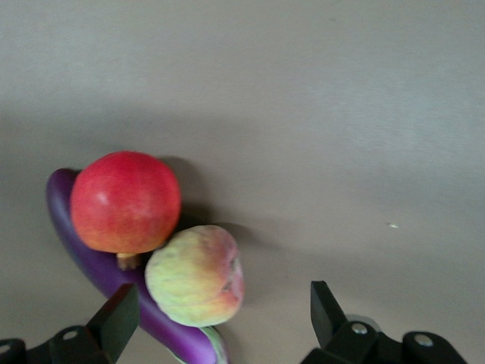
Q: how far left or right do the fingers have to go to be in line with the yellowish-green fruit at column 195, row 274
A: 2.2 centimetres to the left.
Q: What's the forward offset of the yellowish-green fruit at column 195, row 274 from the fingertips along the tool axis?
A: 3.3 centimetres.
